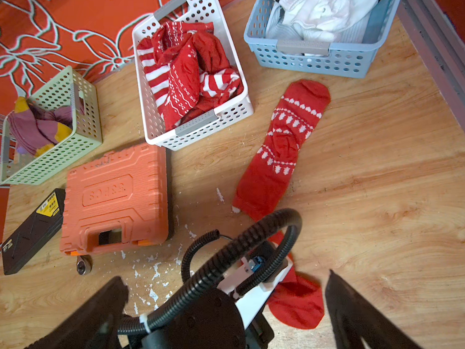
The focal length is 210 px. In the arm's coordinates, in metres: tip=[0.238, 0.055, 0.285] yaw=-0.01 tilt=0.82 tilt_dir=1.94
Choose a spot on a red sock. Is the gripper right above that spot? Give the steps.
Red sock: pixel (262, 185)
Spot straight below the gripper: (289, 249)
Gap right in the image ≈ -0.037 m
Gap up in the image ≈ 0.100 m
Image right, in the arm's axes = (cos(yaw), sin(yaw)) = (cos(-0.01), sin(-0.01)) = (1.000, -0.010)
Image up, in the arm's axes = (-sin(yaw), cos(yaw)) = (0.010, 1.000)
Move = gap right * image right + gap up * image up = -0.037 * (1.000, -0.010) + 0.100 * (0.010, 1.000) = (-0.036, 0.100) m
Target = tip + move = (0.238, 0.055) + (-0.036, 0.100) = (0.202, 0.155) m
Length of the move = sqrt((-0.036)^2 + 0.100^2) = 0.106 m
Lined up (within 0.02 m)? 0.106 >= 0.02, so no
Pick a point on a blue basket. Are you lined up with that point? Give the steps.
Blue basket: pixel (345, 59)
Spot straight below the gripper: (289, 249)
Gap right in the image ≈ 0.110 m
Gap up in the image ≈ 0.267 m
Image right, in the arm's axes = (cos(yaw), sin(yaw)) = (cos(-0.01), sin(-0.01)) = (1.000, -0.010)
Image up, in the arm's axes = (-sin(yaw), cos(yaw)) = (0.010, 1.000)
Move = gap right * image right + gap up * image up = 0.110 * (1.000, -0.010) + 0.267 * (0.010, 1.000) = (0.113, 0.266) m
Target = tip + move = (0.238, 0.055) + (0.113, 0.266) = (0.351, 0.321) m
Length of the move = sqrt(0.113^2 + 0.266^2) = 0.289 m
Lined up (within 0.02 m)? 0.289 >= 0.02, so no
